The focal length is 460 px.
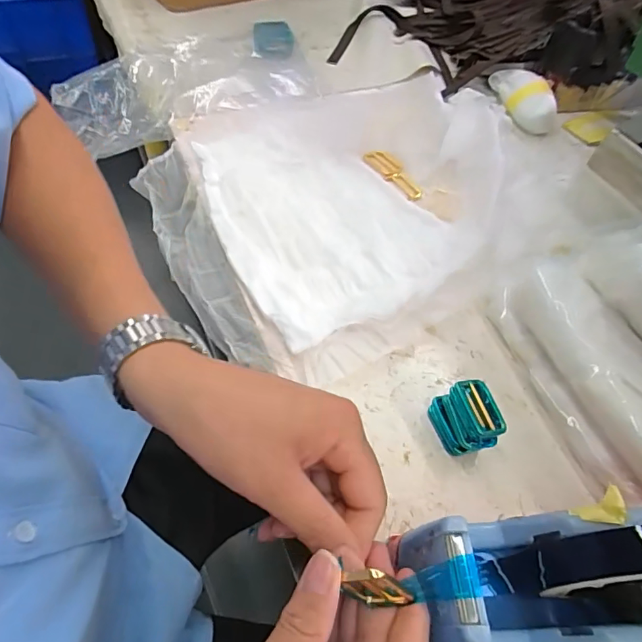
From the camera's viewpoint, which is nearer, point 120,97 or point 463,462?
point 463,462

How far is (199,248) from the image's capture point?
1.529 feet

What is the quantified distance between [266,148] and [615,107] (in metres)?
0.488

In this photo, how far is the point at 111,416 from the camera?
414mm

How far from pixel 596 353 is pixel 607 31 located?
515 millimetres

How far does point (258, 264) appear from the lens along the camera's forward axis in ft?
1.420

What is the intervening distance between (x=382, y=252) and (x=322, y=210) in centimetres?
8.4

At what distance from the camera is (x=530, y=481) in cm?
34.4

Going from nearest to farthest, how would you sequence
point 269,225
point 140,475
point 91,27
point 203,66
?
point 140,475 < point 269,225 < point 203,66 < point 91,27

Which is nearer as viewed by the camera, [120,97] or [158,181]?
[158,181]

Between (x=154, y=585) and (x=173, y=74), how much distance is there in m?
0.598

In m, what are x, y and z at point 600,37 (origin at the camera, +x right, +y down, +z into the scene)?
(0.353, -0.356, 0.625)

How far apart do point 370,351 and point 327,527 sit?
0.590 feet

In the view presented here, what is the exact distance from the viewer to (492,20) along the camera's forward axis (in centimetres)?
78.0

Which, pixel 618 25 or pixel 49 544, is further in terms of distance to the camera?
pixel 618 25

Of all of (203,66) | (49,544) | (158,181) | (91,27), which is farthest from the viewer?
(91,27)

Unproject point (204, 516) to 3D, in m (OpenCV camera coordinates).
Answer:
(-0.116, 0.197, 0.446)

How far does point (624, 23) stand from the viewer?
628mm

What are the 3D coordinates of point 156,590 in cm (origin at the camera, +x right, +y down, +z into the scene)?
(-12.8, 21.0, 34.1)

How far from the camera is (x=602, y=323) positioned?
1.168 feet

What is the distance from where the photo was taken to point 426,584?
0.222 metres

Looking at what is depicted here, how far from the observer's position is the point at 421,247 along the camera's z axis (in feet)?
1.528

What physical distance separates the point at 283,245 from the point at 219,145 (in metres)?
0.156
